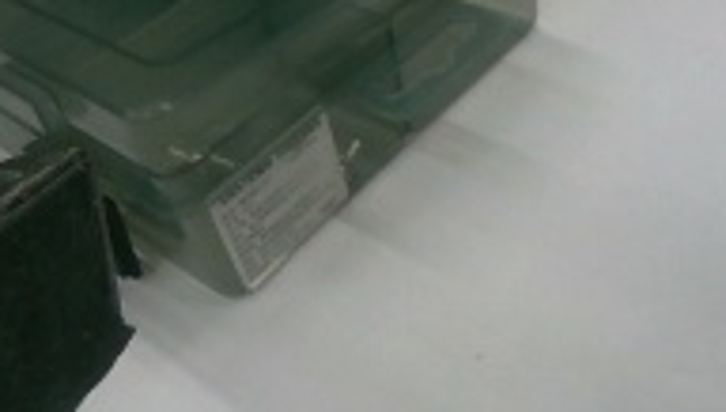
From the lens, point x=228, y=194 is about 17.2 cm away.
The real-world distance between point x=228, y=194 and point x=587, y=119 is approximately 10.0 cm.
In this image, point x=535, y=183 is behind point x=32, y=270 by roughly 12.4 cm.
